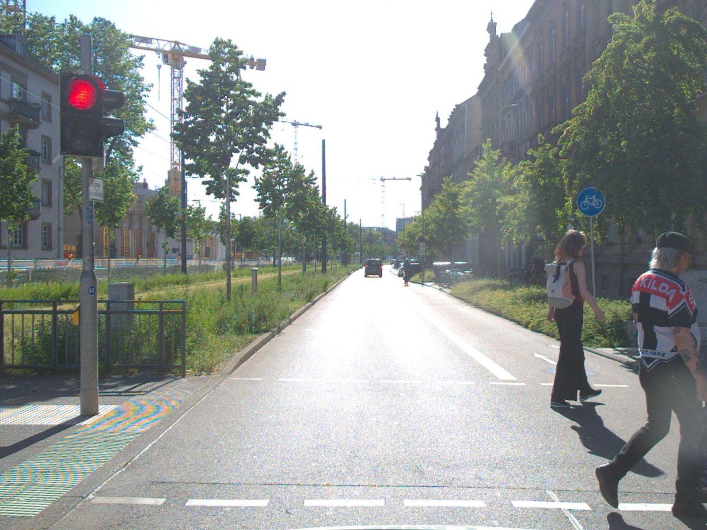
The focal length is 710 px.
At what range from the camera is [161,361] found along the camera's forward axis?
411 inches

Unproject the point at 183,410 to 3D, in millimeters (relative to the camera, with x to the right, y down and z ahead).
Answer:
(-1731, 1414, 7375)

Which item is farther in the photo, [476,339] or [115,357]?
[476,339]

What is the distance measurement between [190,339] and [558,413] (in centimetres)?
571

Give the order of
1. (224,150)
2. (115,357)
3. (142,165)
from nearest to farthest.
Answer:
1. (115,357)
2. (224,150)
3. (142,165)

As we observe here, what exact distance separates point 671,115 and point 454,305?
13.2 m

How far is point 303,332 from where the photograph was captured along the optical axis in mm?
15766

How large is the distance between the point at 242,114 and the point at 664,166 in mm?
9128

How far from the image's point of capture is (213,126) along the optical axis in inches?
624

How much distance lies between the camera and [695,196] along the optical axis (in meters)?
14.3

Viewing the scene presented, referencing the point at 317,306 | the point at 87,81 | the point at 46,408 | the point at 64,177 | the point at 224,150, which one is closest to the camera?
the point at 87,81

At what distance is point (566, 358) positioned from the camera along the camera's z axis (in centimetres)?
790

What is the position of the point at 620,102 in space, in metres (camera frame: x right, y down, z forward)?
(5.82, -3.38, 15.32)

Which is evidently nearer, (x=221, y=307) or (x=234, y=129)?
(x=221, y=307)

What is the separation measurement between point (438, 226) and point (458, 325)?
3844 centimetres

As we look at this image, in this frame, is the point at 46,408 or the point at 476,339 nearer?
the point at 46,408

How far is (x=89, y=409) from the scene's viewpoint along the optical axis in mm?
7046

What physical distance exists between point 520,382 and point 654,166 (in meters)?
7.07

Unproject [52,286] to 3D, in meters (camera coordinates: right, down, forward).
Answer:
(-10.91, 0.74, 26.37)

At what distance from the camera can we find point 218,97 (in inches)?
622

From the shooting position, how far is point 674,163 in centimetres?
1429

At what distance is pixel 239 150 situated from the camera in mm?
16831

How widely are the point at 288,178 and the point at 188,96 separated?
10.2m
